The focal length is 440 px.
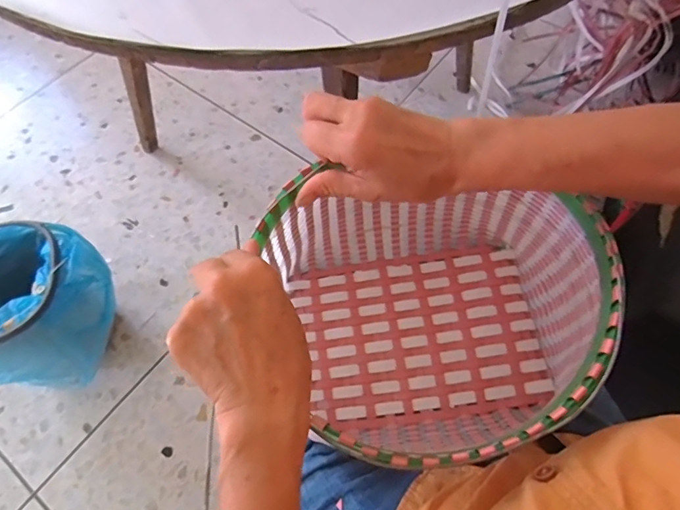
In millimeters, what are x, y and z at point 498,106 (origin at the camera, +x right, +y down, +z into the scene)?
(438, -411, 1214)

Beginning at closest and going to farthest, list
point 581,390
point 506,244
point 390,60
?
1. point 581,390
2. point 390,60
3. point 506,244

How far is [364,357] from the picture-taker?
0.480m

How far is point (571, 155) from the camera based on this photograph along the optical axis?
0.920 ft

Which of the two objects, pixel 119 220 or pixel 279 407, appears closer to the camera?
pixel 279 407

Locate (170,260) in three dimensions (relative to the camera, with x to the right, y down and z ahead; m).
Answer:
(-0.392, 0.013, 1.020)

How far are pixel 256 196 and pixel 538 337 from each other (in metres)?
0.792

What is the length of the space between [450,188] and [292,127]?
95.3cm

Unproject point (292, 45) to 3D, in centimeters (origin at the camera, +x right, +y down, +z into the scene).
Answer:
(-4.7, -20.9, 43.9)

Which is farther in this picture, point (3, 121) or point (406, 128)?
point (3, 121)

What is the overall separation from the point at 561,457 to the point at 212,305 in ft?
0.770

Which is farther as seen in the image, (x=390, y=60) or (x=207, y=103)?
(x=207, y=103)

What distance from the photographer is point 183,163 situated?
1.141 meters

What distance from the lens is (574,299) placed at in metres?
0.402

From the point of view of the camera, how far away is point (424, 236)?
0.516 metres

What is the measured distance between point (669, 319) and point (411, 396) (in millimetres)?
376

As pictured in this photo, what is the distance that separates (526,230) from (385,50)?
0.228 metres

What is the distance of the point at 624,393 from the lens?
0.685 metres

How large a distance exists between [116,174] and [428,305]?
3.126 ft

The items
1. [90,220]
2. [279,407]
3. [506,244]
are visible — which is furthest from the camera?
[90,220]

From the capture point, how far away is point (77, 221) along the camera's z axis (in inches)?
41.35

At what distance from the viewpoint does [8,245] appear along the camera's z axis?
2.463 feet

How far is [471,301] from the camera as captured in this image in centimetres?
49.3
